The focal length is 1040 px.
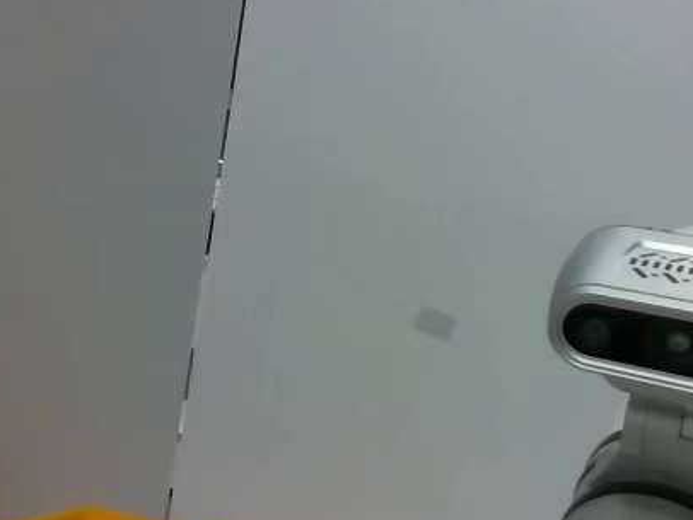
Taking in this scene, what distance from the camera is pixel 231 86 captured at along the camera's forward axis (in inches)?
33.24

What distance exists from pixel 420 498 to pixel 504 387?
109mm

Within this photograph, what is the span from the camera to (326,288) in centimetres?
83.1

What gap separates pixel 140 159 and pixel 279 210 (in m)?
0.14

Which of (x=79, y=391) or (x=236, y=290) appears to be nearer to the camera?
(x=79, y=391)

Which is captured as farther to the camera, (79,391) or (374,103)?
(374,103)

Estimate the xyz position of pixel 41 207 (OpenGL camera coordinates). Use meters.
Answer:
(-0.187, 0.033, -0.632)

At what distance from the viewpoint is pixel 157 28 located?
72.9 centimetres

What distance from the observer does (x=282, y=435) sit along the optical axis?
0.84 metres

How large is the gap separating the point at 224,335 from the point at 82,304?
6.90 inches

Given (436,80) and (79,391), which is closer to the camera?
(79,391)

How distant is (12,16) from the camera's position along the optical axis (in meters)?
0.58

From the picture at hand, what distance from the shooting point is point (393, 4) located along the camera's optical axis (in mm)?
827

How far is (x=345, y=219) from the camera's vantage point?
0.83 meters

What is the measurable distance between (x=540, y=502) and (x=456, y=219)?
22.6 centimetres

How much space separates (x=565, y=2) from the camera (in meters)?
0.80

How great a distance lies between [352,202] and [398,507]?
244 millimetres

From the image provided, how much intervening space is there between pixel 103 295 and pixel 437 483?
0.987 ft

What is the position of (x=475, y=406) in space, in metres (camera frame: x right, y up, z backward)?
(0.100, -0.114, -0.811)

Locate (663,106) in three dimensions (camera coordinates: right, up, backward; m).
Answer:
(0.235, 0.114, -0.792)

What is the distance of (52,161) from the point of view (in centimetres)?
63.5
